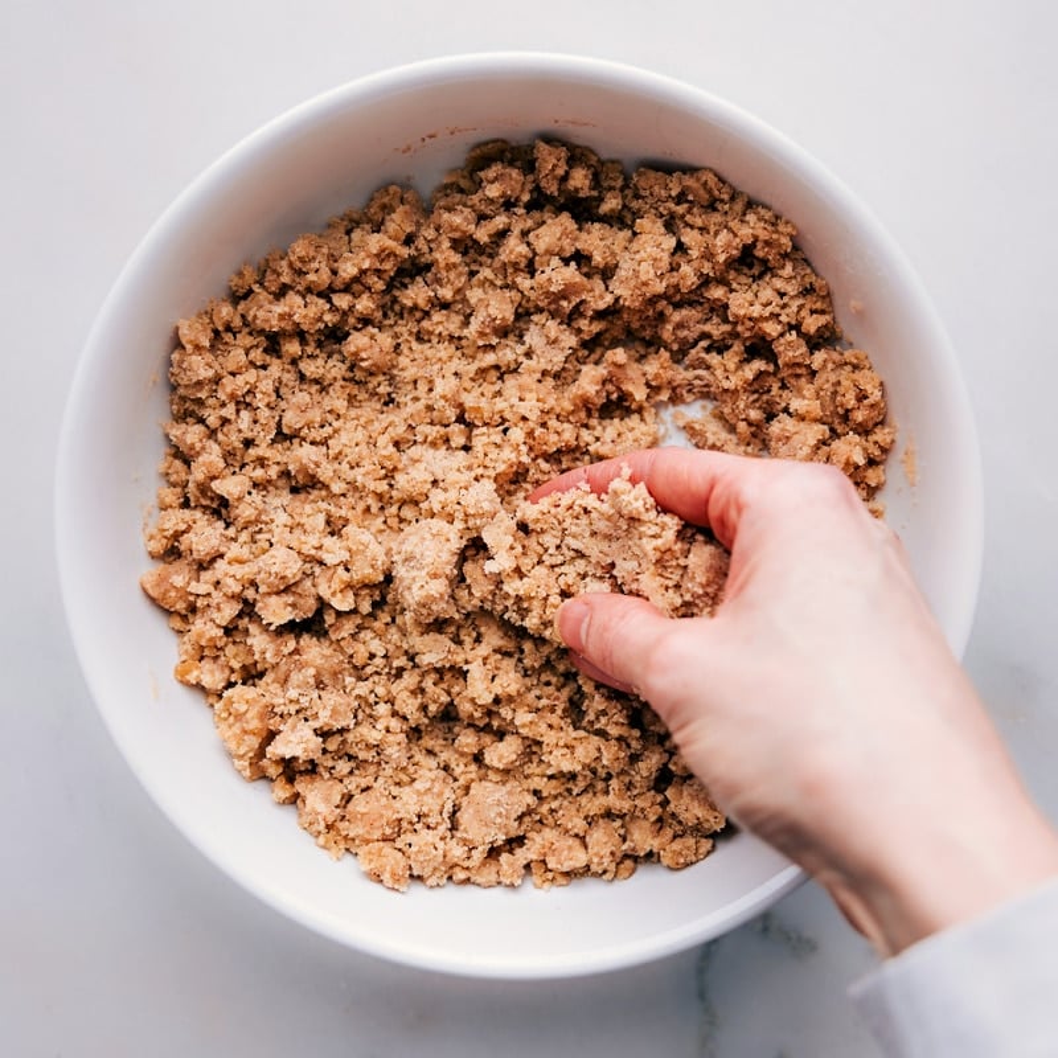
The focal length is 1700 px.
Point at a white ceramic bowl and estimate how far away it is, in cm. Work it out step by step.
Position in the image: (302, 200)
Endpoints: (249, 888), (665, 81)
Apparent span = sqrt((665 - 249)**2 + (888 - 81)**2) = 908 px
Actual span ~ 24.8 cm
Depth = focal length * actual span / apparent span = 1700 * 24.8 / 908 = 46.4 cm
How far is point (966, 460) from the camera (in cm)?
45.6
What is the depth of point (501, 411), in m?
0.483
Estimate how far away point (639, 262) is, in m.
0.483
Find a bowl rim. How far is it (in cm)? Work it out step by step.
Position in the image: (311, 117)
Endpoints: (397, 956), (549, 57)
Apparent span = sqrt((549 - 397)**2 + (956 - 57)**2) = 912 px
Actual span ~ 24.3 cm
Depth = focal length * actual span / apparent span = 1700 * 24.3 / 912 = 45.3 cm
